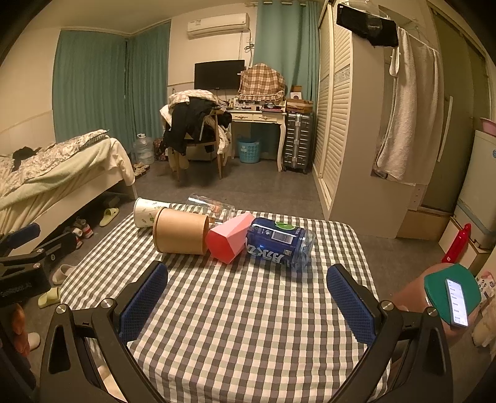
The estimate for the length of the blue bottle located at 276,241 is 111 mm.
The estimated distance from the brown paper cup located at 178,231 to the blue bottle located at 276,241 is 163 mm.
From the image, the width of the blue bottle located at 276,241 is estimated at 67 mm.
